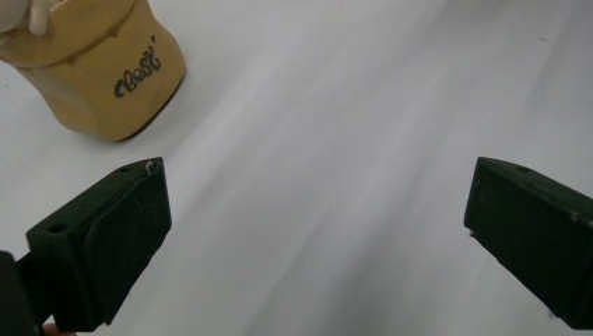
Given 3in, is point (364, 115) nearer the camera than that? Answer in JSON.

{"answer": false}

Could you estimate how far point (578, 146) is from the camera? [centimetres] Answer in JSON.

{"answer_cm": 15.1}

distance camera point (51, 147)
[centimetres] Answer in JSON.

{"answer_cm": 19.4}

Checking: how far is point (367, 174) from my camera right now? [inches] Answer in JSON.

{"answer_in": 6.2}

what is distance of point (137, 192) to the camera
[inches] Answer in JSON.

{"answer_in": 2.9}

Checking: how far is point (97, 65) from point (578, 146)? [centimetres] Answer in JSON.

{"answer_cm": 24.2}

